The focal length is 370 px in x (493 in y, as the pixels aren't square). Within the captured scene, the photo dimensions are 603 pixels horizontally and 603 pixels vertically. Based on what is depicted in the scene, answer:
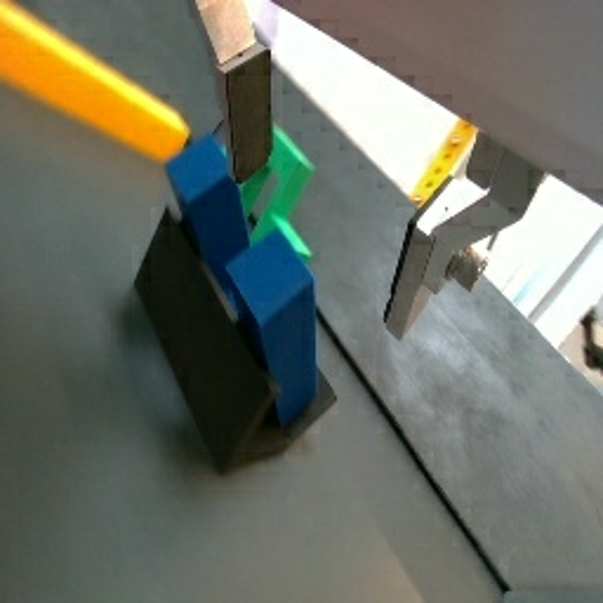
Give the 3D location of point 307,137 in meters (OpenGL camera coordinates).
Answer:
(0.020, 0.195, -0.575)

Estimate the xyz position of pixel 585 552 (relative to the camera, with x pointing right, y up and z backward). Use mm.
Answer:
(257, -164, -324)

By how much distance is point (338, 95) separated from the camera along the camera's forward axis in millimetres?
681

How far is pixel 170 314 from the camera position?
8.79 inches

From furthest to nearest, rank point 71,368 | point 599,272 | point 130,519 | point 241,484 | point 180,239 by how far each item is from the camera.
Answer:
1. point 599,272
2. point 180,239
3. point 241,484
4. point 71,368
5. point 130,519

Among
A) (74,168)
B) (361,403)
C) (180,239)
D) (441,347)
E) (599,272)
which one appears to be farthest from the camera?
(599,272)

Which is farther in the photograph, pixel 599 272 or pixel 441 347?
pixel 599 272

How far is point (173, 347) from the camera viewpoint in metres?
0.220

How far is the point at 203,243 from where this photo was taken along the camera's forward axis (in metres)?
0.213

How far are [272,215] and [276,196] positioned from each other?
16 millimetres

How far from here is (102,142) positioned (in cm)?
35.4

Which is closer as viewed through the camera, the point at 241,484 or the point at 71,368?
the point at 71,368

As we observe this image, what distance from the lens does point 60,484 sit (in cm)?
13.9

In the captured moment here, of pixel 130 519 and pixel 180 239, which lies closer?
pixel 130 519

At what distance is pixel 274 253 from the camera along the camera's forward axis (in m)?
0.173

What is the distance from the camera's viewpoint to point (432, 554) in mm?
277

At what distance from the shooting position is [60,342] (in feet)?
0.586

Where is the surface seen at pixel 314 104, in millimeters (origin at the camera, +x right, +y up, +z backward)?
(33, 249, -613)

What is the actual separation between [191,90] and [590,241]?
0.553 m

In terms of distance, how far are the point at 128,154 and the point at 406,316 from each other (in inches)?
13.87

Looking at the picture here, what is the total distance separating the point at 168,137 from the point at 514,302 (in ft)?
1.527

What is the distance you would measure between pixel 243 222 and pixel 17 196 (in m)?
0.141

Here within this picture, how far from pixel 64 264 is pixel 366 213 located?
0.378 meters
